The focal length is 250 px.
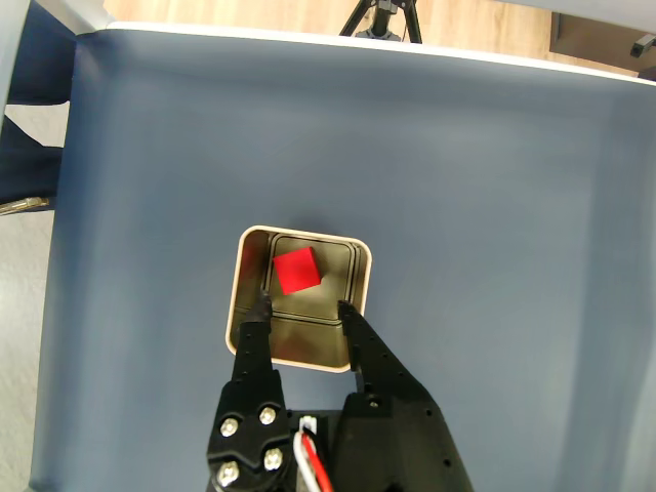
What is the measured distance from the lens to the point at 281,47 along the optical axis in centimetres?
21.8

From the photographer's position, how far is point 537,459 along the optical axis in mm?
208

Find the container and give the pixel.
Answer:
[248, 278]

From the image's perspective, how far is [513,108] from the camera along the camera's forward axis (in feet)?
0.721

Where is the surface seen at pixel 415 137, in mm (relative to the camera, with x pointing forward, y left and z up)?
(229, -86, 98)

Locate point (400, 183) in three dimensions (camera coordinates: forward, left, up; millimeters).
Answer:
(232, -73, 57)

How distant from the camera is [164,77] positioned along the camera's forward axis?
0.225 metres

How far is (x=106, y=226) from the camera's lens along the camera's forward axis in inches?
9.19

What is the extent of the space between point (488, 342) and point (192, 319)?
10.50 inches

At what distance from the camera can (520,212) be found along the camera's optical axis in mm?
226

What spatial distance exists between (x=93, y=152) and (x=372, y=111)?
257 mm

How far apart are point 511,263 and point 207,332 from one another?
28.3 cm

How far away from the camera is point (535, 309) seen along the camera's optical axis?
0.724ft

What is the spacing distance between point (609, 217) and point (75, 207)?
1.576 feet

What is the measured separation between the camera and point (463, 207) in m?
0.229
